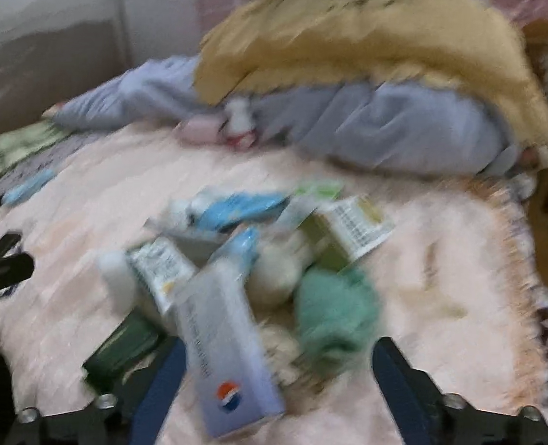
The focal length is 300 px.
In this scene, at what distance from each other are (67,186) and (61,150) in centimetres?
50.5

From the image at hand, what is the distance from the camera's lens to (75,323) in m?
0.246

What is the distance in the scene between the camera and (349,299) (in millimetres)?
182

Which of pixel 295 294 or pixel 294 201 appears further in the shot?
pixel 294 201

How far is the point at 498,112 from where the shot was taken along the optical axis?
0.299 meters

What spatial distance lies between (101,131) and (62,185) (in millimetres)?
474

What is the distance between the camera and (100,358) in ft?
0.590

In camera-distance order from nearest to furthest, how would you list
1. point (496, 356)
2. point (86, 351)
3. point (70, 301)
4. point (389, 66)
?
point (496, 356), point (86, 351), point (70, 301), point (389, 66)

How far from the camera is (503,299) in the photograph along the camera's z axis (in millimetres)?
206

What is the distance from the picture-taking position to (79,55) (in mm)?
1357

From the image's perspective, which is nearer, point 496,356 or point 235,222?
point 496,356

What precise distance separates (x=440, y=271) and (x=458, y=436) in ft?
0.773

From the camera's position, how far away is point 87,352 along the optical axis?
0.215 meters

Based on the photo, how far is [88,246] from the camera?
0.355 metres

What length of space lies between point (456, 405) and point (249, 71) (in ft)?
1.965

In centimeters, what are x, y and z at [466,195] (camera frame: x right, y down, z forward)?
(25.4, -4.4, 33.3)

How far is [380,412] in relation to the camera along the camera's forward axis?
148 millimetres

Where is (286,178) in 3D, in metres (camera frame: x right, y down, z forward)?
(0.020, -0.067, 0.454)

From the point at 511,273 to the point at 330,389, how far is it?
21.5 centimetres

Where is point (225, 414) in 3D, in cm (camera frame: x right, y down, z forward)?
(-2.8, 10.7, 13.9)

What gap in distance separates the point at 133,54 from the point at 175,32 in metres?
0.450

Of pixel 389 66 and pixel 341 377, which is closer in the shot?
pixel 341 377

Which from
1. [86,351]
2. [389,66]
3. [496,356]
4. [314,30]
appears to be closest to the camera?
[496,356]
